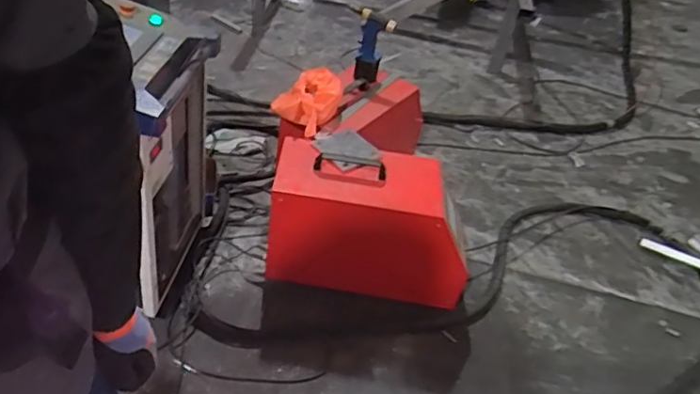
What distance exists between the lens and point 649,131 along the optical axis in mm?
2541

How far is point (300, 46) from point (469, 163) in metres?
1.02

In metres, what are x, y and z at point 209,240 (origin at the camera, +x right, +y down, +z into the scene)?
(-0.414, 0.126, 1.654)

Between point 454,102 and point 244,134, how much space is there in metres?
1.00

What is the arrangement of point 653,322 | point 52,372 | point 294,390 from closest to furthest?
point 52,372 → point 294,390 → point 653,322

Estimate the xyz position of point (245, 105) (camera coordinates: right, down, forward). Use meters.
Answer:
(-0.409, -0.355, 2.181)

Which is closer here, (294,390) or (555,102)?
(294,390)

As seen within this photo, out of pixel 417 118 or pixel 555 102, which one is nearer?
pixel 417 118

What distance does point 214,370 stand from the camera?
4.647 feet

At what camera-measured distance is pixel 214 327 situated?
58.40 inches

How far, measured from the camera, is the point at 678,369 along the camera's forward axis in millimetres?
1661

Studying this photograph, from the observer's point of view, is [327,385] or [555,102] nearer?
[327,385]

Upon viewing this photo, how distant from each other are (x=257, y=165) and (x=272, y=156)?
0.07 meters

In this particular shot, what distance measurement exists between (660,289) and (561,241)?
0.30 metres

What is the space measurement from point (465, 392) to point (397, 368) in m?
0.17

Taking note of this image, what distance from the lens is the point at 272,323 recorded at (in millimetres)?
1523

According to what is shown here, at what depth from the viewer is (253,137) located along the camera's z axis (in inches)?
81.46

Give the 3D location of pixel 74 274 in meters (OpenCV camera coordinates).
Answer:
(-0.231, 0.065, 0.463)

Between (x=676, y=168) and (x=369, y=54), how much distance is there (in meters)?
1.38

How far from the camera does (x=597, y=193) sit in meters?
2.17

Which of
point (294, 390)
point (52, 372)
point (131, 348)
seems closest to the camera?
point (52, 372)

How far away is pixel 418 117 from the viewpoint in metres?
2.25

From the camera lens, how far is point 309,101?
5.495 feet
